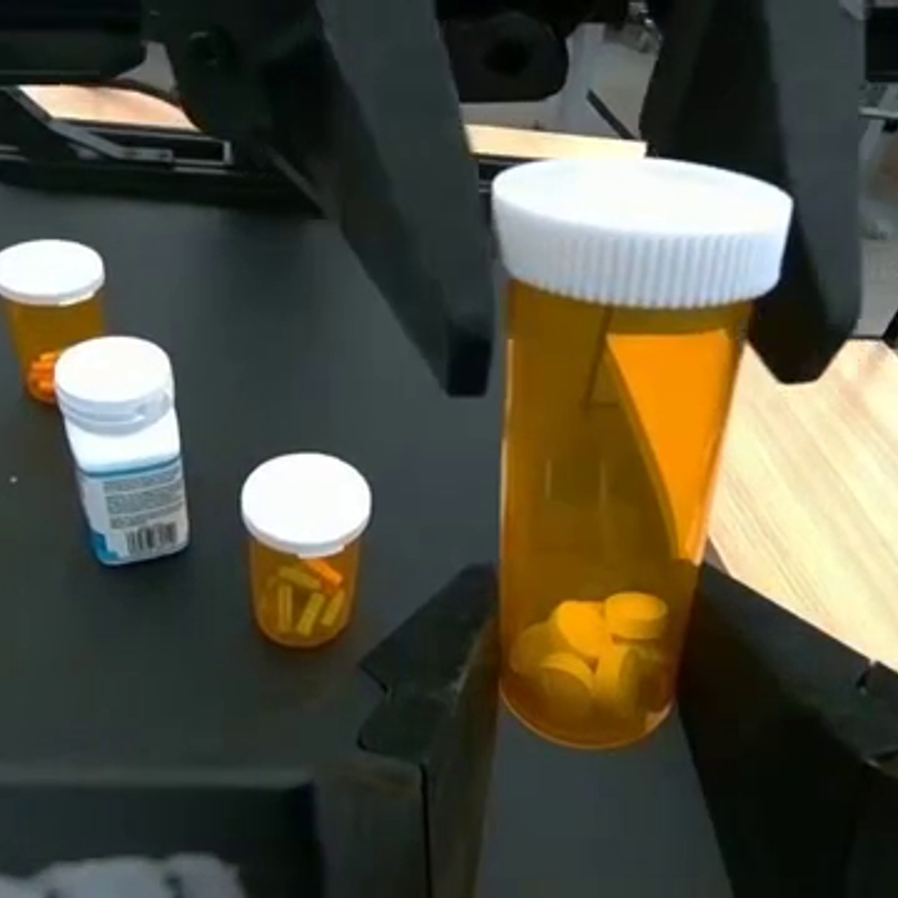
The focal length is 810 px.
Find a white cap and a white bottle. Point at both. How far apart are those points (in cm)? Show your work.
White cap: at (629, 233), depth: about 6.2 cm
White bottle: at (113, 370), depth: about 29.3 cm
Offset in the image plane: about 15.2 cm
Depth offset = 29.3 - 6.2 = 23.1 cm
Total distance = sqrt(offset in the image plane^2 + depth offset^2) = sqrt(15.2^2 + 23.1^2) = 27.7 cm
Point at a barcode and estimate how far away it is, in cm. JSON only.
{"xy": [153, 537], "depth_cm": 32.5}
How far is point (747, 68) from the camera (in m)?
0.09
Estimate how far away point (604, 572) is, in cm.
8.2
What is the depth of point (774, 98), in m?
0.08
